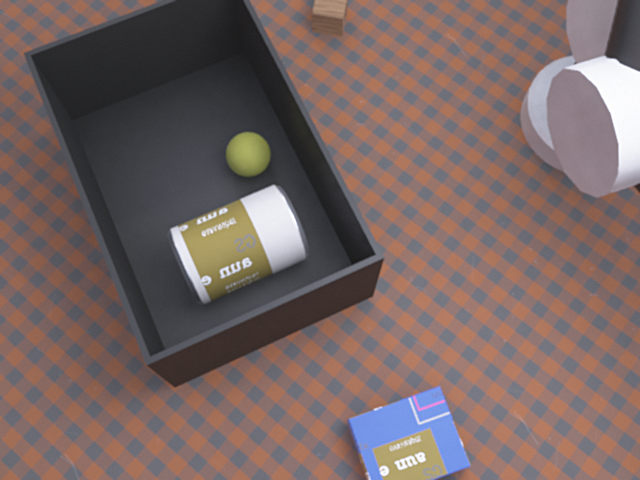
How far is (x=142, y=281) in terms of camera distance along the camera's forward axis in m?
0.694

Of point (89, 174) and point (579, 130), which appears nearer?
point (579, 130)

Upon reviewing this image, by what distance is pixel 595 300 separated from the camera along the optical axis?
2.276 ft

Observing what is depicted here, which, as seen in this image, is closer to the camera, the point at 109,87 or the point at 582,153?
the point at 582,153

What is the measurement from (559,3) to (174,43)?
418 millimetres

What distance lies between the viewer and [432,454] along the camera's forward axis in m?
0.620

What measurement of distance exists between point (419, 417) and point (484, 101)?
335 millimetres

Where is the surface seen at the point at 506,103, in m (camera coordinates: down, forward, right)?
(-0.141, 0.762, 0.193)

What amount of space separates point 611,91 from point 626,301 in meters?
0.288

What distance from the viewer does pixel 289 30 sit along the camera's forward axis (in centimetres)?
79.0

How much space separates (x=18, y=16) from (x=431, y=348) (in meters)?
0.559

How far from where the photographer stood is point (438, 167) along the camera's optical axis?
0.738 metres

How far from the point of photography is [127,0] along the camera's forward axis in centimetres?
80.1

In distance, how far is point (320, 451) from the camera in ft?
2.123

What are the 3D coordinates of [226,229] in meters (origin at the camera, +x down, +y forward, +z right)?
(-0.009, 0.633, -0.080)

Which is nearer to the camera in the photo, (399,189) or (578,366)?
(578,366)

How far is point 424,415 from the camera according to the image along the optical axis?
0.631 metres
